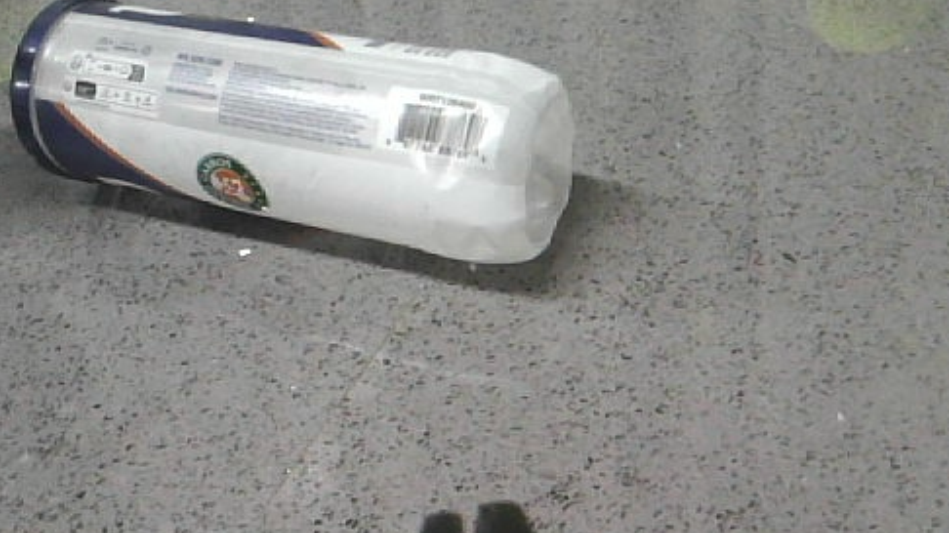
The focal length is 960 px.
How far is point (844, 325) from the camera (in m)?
0.329
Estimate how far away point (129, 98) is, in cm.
36.2
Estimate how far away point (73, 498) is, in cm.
30.8
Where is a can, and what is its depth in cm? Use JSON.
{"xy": [428, 147], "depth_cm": 31.7}
